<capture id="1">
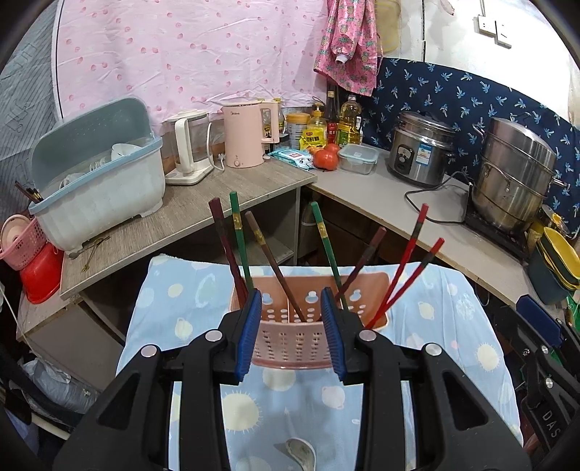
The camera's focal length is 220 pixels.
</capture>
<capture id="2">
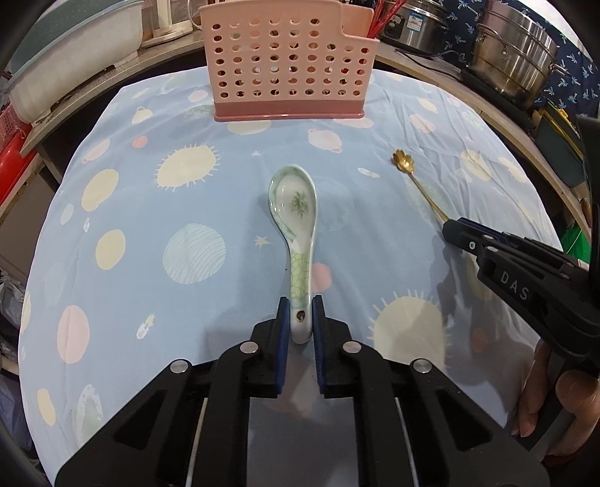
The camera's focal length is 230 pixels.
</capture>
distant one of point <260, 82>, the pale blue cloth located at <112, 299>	Point <260, 82>.
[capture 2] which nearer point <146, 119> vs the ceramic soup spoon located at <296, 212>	The ceramic soup spoon located at <296, 212>.
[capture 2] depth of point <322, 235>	16.2 centimeters.
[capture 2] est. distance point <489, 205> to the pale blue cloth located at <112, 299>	36.3 centimeters.
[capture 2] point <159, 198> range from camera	17.1 centimeters.
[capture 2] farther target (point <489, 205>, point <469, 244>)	Point <489, 205>.
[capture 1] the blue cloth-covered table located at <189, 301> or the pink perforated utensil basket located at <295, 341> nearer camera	The pink perforated utensil basket.
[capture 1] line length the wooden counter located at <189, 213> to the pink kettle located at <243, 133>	33.9 centimeters.
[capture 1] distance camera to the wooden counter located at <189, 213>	52.1 centimeters.
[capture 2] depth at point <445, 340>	12.7 centimeters.
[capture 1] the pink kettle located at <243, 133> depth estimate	67.9 centimeters.
